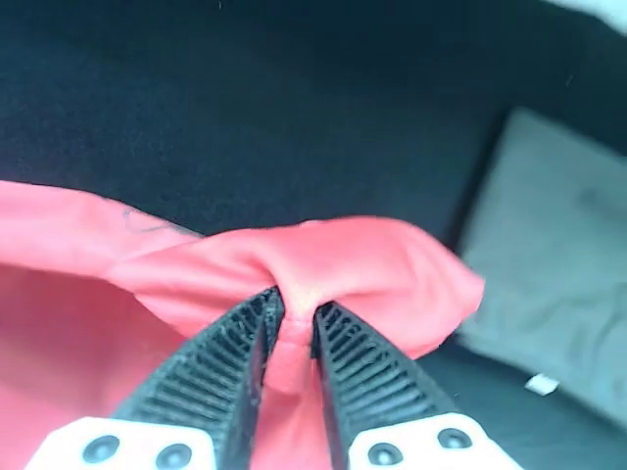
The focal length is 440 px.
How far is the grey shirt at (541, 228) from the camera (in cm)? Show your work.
True size ~ 18.1 cm
Opposite edges: (541, 116), (541, 393)
Size in pixels = 393 - 116 = 277 px
Depth = focal length * true size / size in pixels = 440 * 18.1 / 277 = 28.8 cm
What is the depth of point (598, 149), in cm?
29.4
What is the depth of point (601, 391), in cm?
26.5
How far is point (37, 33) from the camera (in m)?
0.29
